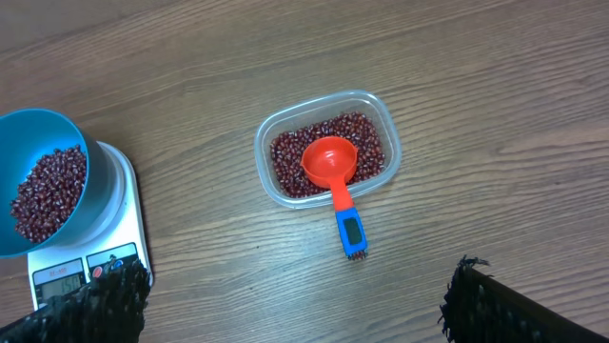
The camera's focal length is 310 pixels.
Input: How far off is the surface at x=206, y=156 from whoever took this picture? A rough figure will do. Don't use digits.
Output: Four hundred thirty-seven millimetres.
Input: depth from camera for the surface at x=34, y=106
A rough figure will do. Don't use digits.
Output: Four hundred eighty-eight millimetres.
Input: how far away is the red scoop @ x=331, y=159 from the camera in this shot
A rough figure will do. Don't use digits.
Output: Three hundred eighty-two millimetres.
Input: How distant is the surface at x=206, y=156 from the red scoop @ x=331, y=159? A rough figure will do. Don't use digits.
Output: One hundred eighty-one millimetres.
